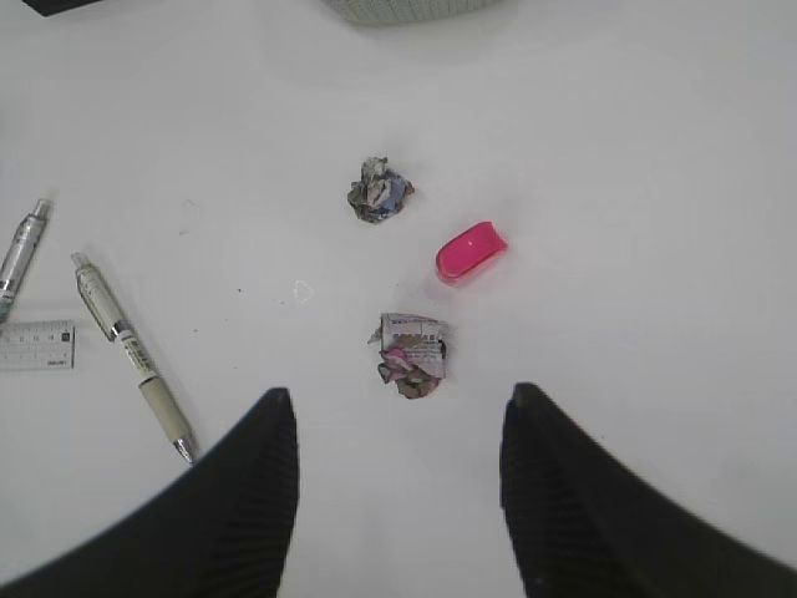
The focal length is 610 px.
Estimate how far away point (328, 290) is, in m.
0.357
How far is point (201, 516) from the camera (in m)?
0.075
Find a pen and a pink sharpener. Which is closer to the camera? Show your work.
Pen: at (131, 355), depth ≈ 36.2 cm
Pink sharpener: at (470, 249), depth ≈ 31.1 cm
Comparison: 31.1 < 36.2
Closer to the camera: pink sharpener
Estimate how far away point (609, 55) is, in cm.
34.7
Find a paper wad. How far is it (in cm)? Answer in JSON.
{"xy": [411, 353], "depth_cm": 31.4}
